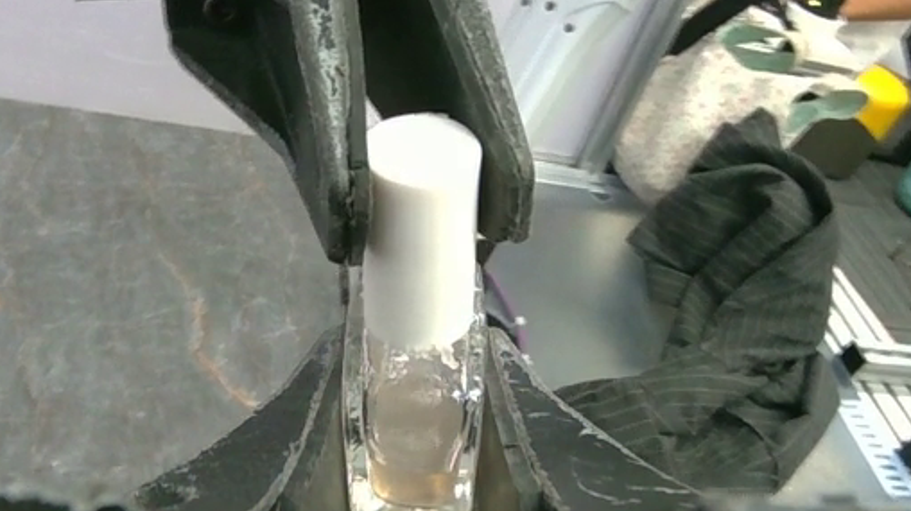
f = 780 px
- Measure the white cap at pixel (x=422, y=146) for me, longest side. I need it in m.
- Approximately 0.034 meters.
